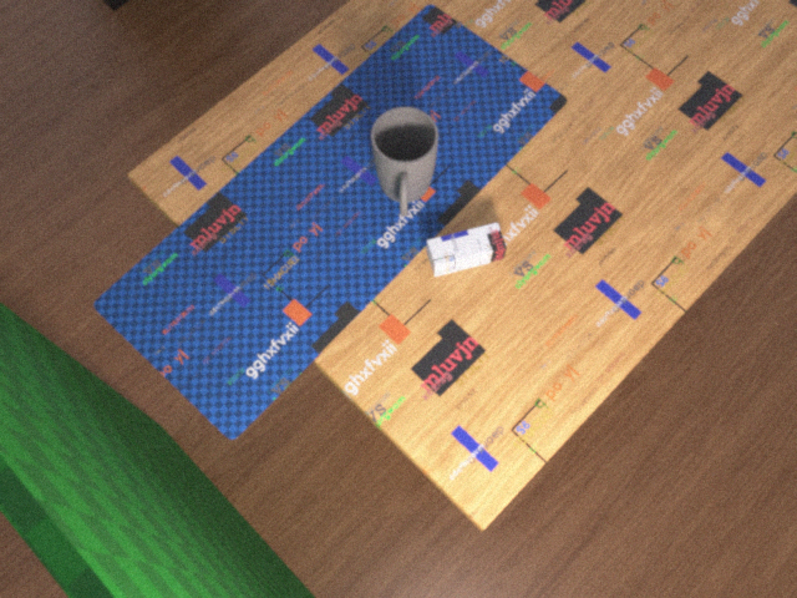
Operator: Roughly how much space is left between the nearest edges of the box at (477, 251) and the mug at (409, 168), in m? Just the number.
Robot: 0.04
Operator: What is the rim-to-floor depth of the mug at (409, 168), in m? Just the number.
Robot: 0.11
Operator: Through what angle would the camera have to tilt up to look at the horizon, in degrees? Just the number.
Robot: 68
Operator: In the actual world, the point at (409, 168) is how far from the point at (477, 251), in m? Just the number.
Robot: 0.14
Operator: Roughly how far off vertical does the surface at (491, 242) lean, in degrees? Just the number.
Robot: 90
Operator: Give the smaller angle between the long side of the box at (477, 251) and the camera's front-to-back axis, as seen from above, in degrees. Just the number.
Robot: 76
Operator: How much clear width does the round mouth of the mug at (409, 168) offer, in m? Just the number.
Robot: 0.08
